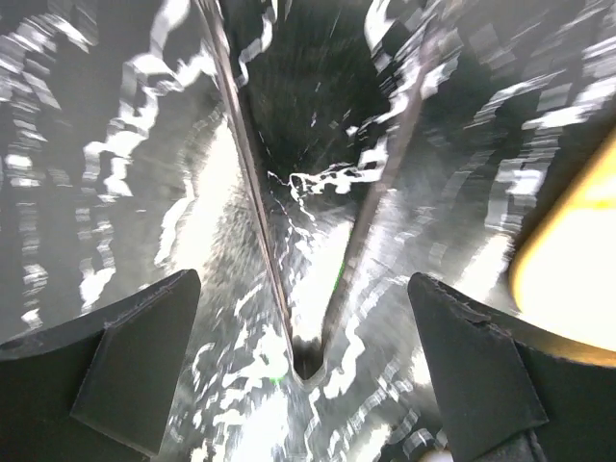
In this image, the depth of the surface at [586, 408] is roughly 5.8cm.
Between the table at [116, 145] and the surface at [492, 49], the distance is 22.1cm.
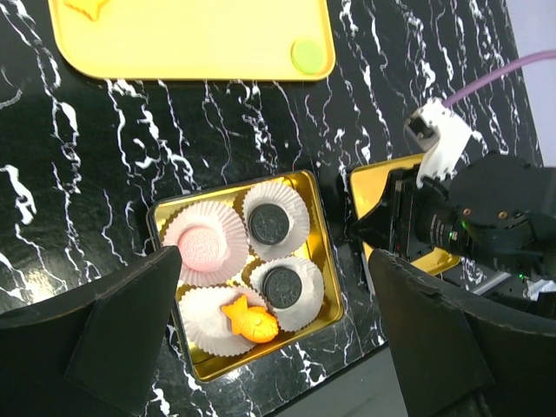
In this image, the depth of the surface at [213, 43] is roughly 37.7cm.
Between the gold metal tin at [317, 248] and the surface at [507, 75], the distance is 53.4cm.
